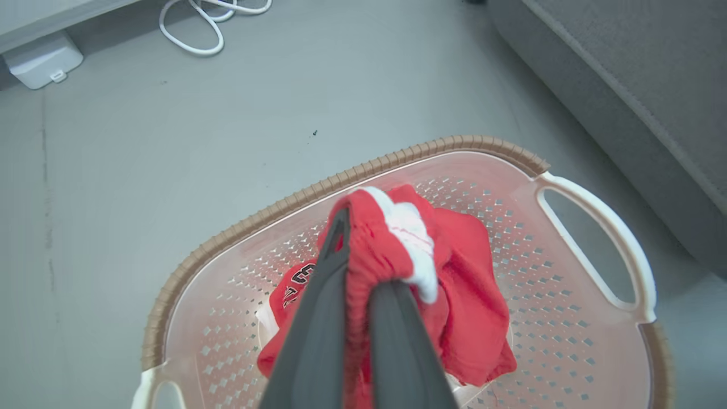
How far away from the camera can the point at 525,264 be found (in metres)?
0.240

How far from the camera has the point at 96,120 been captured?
0.381m

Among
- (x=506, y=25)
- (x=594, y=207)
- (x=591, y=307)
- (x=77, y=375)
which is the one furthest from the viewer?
(x=506, y=25)

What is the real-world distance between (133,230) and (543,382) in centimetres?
45.3

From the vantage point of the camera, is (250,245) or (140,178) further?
(140,178)

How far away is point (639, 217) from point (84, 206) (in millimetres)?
712

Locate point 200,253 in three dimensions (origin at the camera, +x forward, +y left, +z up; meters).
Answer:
(0.168, 0.100, -0.035)

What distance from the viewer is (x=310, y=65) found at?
0.429 m

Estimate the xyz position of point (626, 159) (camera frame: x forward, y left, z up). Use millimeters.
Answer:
(308, -304, 41)

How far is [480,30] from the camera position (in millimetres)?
471

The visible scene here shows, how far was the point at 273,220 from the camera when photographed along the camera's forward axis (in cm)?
18.4

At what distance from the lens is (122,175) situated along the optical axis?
35.1 cm

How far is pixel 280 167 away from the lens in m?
0.364

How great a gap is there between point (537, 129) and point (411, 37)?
9.75 inches

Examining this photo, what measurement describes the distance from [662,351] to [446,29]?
0.494 m

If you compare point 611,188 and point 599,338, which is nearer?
point 599,338

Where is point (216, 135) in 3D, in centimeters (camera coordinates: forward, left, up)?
(37.8, 20.0, 8.3)

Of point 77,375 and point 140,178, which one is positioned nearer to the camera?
point 77,375

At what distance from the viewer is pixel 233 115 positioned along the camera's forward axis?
391 millimetres

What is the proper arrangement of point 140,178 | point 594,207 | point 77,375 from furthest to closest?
1. point 140,178
2. point 77,375
3. point 594,207

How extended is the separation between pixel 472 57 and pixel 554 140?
0.184 meters

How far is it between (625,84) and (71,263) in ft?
2.086

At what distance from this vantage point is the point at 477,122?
0.399 m
